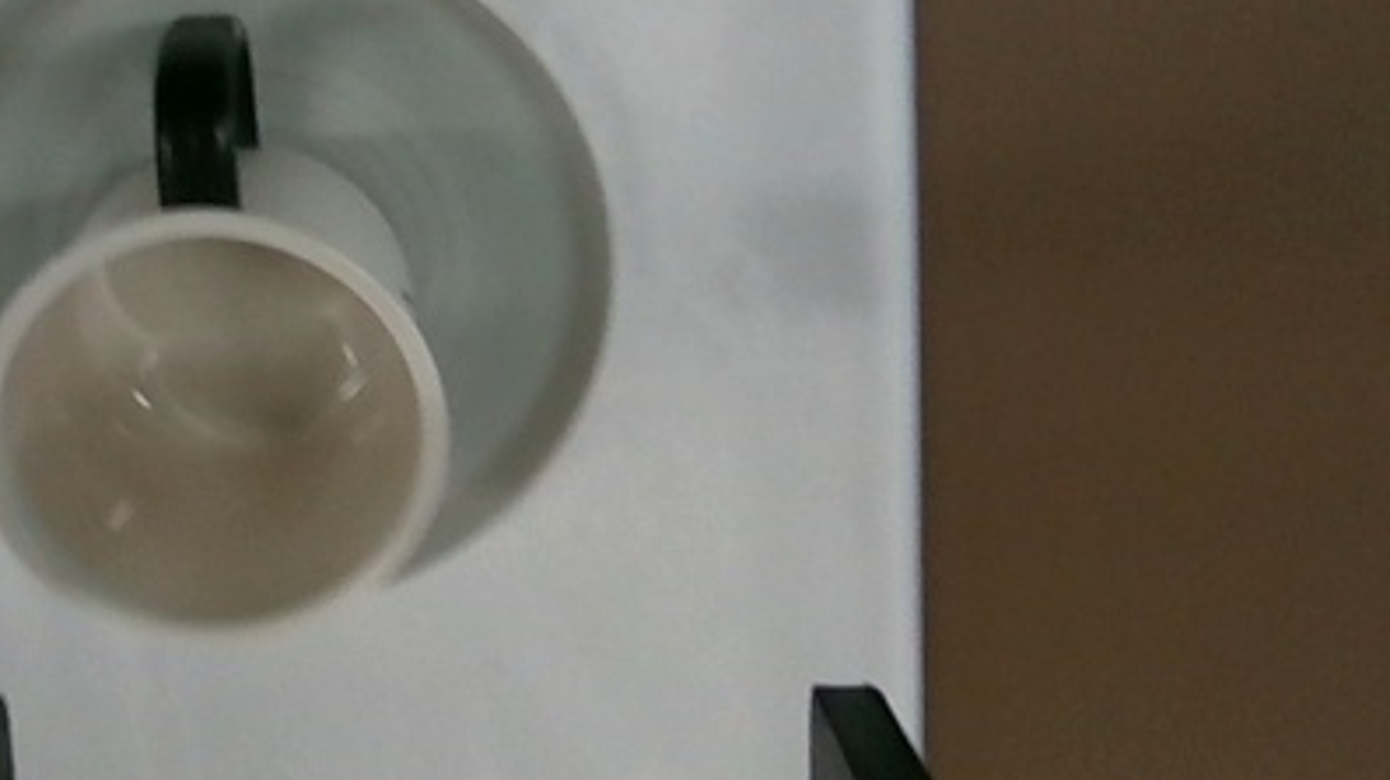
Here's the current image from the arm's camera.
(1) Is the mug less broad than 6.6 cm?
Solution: No.
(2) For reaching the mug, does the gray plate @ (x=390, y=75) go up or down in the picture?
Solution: Down.
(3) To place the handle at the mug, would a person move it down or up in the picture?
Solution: Down.
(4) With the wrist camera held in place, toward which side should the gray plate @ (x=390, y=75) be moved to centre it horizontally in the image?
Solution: Right.
